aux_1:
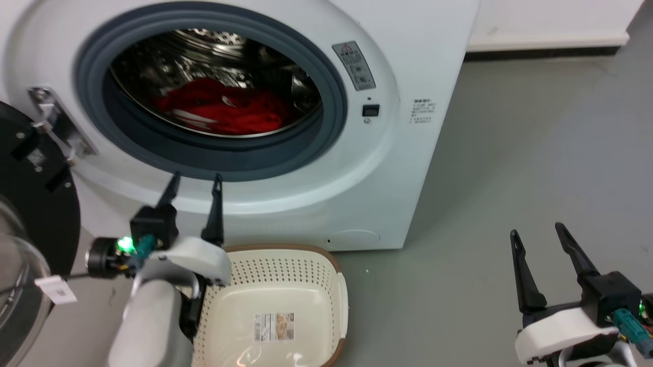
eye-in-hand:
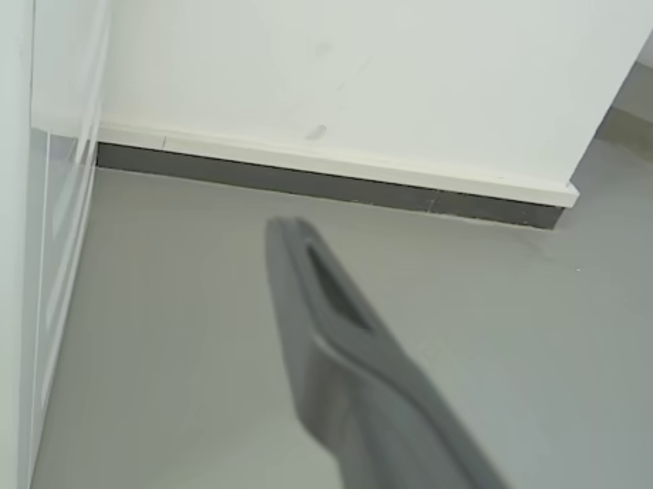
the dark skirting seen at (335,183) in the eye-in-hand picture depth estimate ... 106 centimetres
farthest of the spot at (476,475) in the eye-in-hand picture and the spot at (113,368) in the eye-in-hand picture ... the spot at (113,368) in the eye-in-hand picture
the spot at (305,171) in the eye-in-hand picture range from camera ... 104 centimetres
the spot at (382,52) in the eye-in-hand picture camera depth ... 95 centimetres
